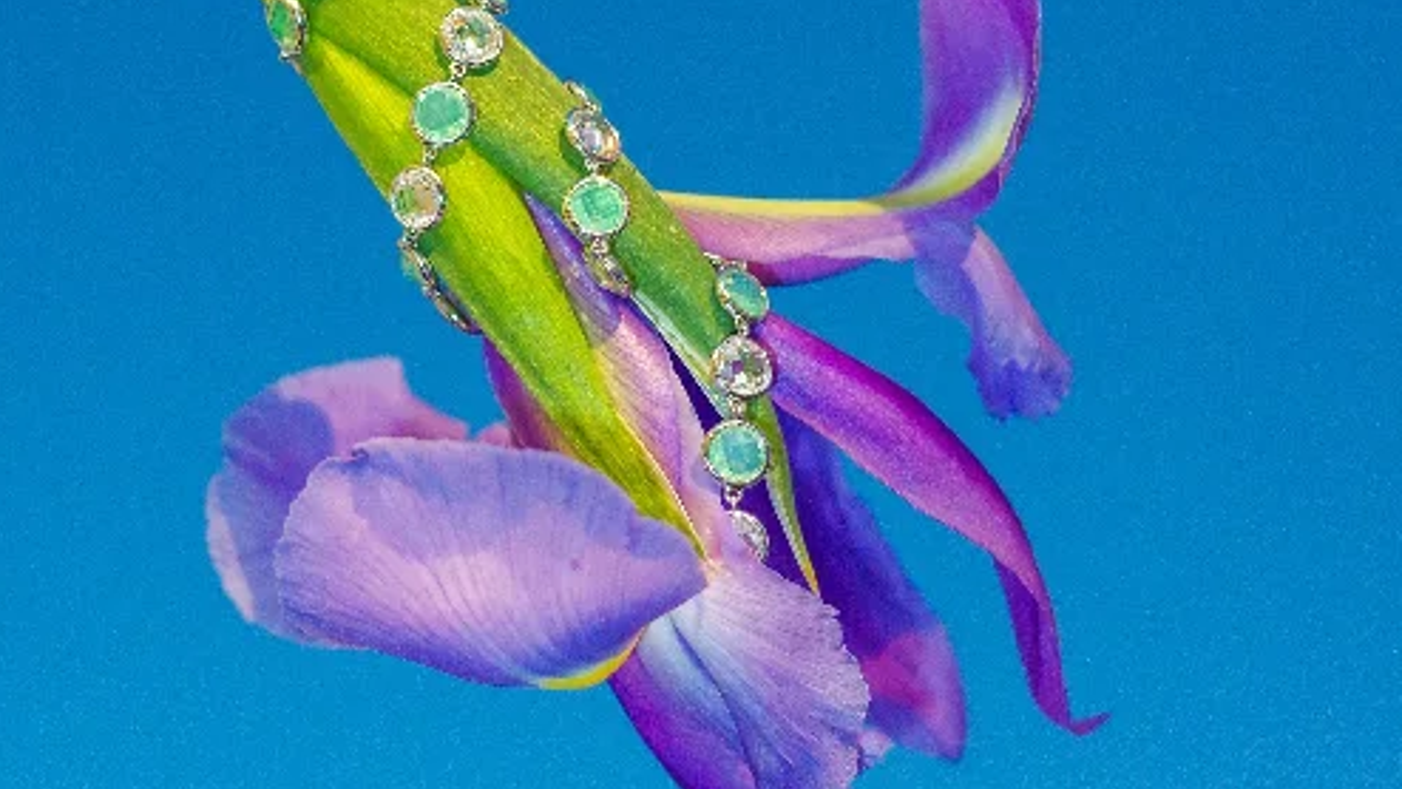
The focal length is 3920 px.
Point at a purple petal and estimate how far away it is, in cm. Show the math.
Pixel: (923, 483)
Edge pixels: (779, 316), (1102, 719)
Size in pixels = √((1102 - 779)² + (719 - 316)²) = 516 px
Physical size ≈ 5.1 cm
Depth = focal length × physical size / size in pixels = 3920 × 5.1 / 516 = 38.7 cm
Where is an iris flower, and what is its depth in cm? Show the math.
Pixel: (693, 594)
Edge pixels: (446, 671), (1034, 92)
Size in pixels = √((1034 - 446)² + (671 - 92)²) = 825 px
Physical size ≈ 8.1 cm
Depth = focal length × physical size / size in pixels = 3920 × 8.1 / 825 = 38.5 cm
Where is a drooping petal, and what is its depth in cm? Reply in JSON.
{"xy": [952, 143], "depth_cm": 40.8}
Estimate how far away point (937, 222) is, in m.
0.41
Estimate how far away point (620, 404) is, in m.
0.38
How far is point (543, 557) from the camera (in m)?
0.35
